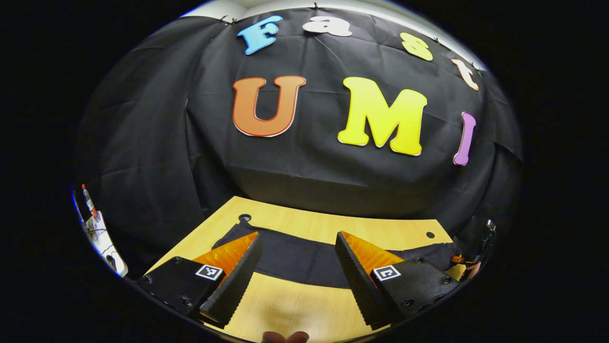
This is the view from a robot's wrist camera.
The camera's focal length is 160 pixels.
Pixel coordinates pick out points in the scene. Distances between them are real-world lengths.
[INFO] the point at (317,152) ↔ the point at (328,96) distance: 24.9 cm
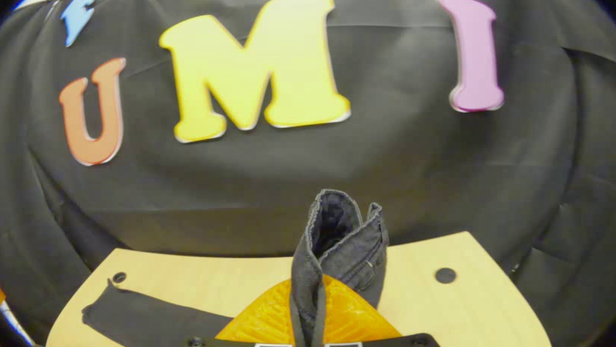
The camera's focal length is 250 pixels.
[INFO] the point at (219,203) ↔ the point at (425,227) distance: 51.0 cm
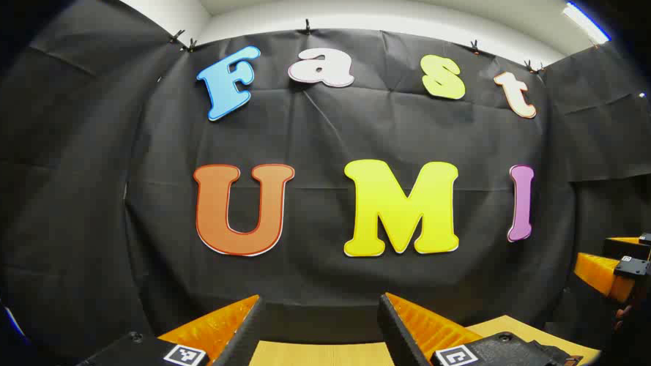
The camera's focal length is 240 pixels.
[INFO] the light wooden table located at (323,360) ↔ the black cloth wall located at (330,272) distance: 30.1 cm
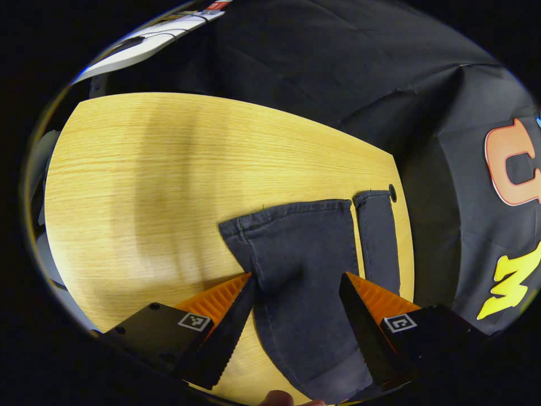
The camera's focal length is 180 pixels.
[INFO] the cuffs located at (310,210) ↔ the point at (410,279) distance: 55.7 cm
